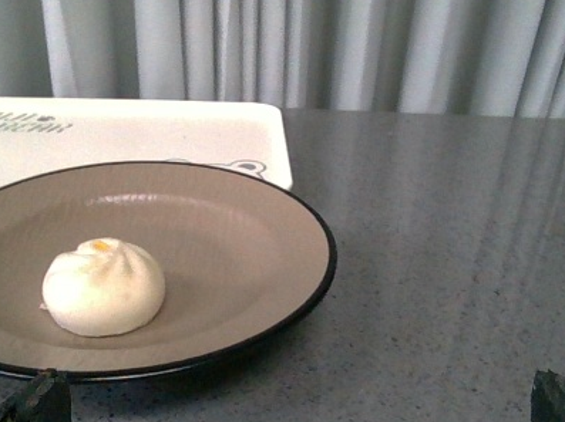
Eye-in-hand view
[request] Would shoving the bun leftward bring it closer to the middle of the picture?
a: no
b: yes
[reply] a
[request] Scanning the image from left to right, would you reach the bun after or before the gripper?
a: before
b: after
[reply] a
